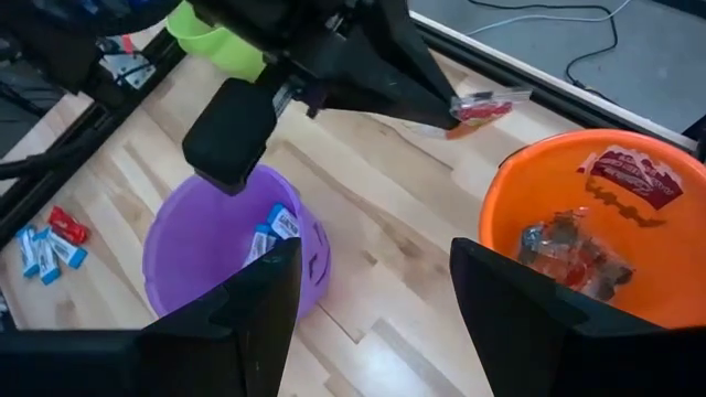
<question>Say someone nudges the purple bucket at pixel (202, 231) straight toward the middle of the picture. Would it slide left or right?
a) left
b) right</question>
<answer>b) right</answer>
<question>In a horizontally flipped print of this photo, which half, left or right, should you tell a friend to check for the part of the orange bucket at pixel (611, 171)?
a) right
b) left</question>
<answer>b) left</answer>
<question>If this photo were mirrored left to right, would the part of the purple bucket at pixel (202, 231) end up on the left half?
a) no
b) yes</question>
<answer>a) no</answer>
